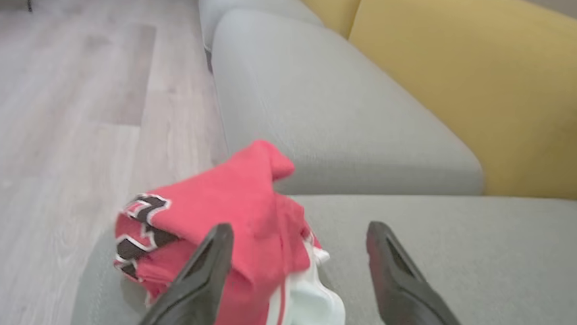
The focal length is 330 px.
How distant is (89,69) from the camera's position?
1482mm

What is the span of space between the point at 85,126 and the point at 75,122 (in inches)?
1.49

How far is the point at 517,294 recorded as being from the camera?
42.5 centimetres

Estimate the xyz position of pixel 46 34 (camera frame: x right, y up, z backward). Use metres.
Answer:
(-1.175, 0.623, -1.684)

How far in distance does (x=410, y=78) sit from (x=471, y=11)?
0.867 feet

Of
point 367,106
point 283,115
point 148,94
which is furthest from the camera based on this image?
point 148,94

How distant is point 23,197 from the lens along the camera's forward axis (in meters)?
0.835

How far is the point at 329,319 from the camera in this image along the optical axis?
11.66 inches

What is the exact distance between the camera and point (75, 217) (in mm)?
825

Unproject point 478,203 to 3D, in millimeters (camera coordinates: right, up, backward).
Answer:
(350, -76, -612)

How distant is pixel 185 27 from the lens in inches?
89.75

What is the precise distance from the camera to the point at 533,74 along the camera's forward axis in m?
0.760

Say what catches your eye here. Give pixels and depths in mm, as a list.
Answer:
- clothing [229,199]: 266 mm
- seat [506,286]: 431 mm

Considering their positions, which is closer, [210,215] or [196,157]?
[210,215]

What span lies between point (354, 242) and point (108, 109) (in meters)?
1.135

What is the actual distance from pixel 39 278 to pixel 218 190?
0.636m

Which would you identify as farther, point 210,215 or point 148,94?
point 148,94

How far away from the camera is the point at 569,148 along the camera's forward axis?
0.739 metres
